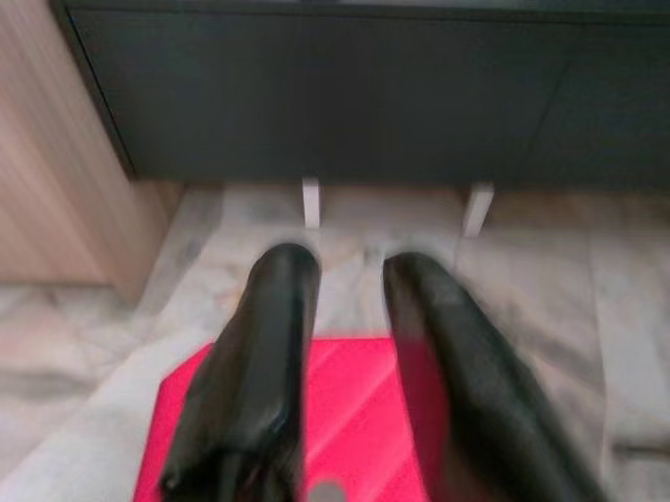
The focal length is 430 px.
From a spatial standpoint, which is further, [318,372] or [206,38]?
[206,38]

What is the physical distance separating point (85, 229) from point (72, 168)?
10.7 centimetres

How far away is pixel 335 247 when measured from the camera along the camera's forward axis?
103.1 cm

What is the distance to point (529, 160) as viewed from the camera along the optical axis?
797 mm

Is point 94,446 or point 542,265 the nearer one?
point 94,446

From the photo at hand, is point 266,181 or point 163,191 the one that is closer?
point 266,181

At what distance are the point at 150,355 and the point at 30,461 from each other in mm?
243

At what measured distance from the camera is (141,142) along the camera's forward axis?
2.610 ft

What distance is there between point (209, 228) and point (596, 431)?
943 millimetres

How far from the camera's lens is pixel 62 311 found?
90.8 cm

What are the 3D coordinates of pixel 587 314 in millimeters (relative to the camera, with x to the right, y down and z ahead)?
(567, 150, 897)

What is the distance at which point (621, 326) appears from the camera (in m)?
0.88

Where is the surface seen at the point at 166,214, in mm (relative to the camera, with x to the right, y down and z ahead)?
(-402, -76, 1047)

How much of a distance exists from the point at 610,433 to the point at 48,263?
1.10 meters

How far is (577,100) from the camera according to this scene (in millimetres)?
696

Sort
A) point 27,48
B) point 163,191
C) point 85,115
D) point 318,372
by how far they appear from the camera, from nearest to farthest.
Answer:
1. point 318,372
2. point 27,48
3. point 85,115
4. point 163,191

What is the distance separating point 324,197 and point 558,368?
0.69 metres

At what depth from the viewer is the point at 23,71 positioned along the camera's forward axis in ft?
1.93

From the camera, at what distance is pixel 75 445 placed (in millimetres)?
725

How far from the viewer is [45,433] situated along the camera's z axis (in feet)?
2.42

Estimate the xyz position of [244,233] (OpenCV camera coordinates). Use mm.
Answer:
(-212, -30, 1064)

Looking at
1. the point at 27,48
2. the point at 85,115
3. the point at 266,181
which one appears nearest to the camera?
the point at 27,48

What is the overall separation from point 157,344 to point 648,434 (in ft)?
3.12
